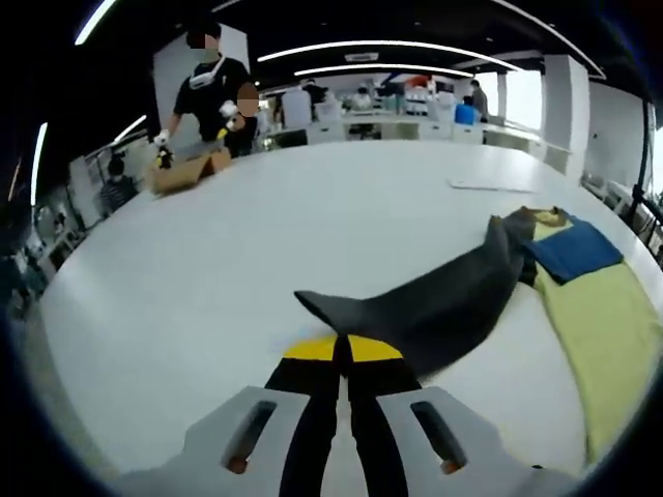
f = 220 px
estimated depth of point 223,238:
14 inches
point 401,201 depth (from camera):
15 inches
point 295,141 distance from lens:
96 inches
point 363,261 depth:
11 inches
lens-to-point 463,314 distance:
7 inches
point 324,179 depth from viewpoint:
21 inches
